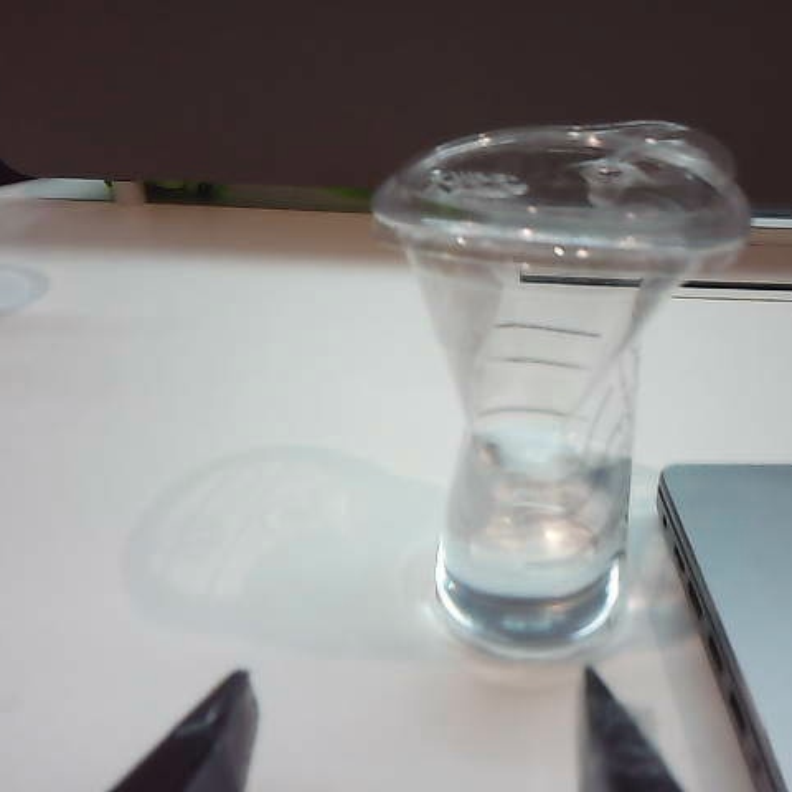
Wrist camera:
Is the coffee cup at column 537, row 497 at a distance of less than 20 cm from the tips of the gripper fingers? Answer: Yep
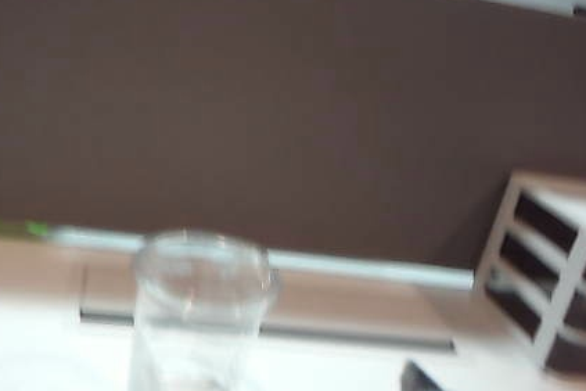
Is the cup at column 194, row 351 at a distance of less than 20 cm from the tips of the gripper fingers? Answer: Nope
